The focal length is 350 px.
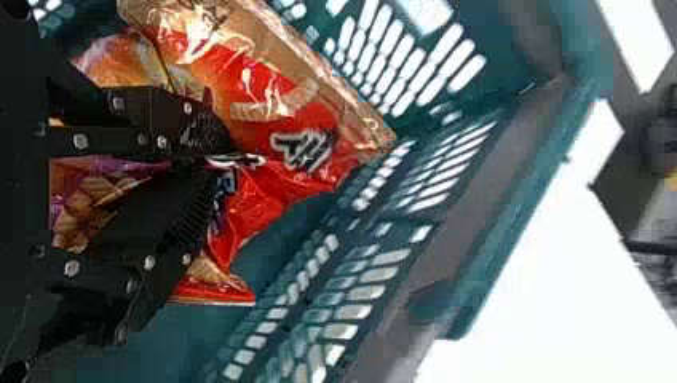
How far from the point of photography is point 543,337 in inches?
14.08

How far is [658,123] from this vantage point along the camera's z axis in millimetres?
1971

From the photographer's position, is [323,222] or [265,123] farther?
[323,222]

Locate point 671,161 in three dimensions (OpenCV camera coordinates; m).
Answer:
(1.922, -0.162, 1.984)

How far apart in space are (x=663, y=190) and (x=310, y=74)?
2769 millimetres

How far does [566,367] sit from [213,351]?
0.36 metres

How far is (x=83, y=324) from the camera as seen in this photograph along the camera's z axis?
10.4 centimetres

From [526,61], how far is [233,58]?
0.19 m

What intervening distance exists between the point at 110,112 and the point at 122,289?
0.187 feet

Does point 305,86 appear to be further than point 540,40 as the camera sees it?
No

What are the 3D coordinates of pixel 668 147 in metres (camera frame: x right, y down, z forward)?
(1.863, -0.240, 1.942)

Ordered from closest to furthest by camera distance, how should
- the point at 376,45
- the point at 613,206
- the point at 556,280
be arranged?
the point at 376,45
the point at 556,280
the point at 613,206

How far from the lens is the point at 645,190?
6.623ft

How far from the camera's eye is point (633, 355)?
428mm

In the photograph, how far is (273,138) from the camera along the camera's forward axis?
7.08 inches

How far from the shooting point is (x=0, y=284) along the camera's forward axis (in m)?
0.07

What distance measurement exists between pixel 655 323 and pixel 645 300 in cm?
3.8

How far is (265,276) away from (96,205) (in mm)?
178

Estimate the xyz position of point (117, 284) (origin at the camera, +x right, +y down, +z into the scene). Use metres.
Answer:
(-0.067, 0.029, 0.104)

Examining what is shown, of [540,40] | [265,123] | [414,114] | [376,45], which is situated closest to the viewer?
[265,123]

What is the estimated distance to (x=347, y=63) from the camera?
0.30 metres

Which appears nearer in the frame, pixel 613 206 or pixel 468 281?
pixel 468 281

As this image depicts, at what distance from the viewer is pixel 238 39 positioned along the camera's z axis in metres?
0.17
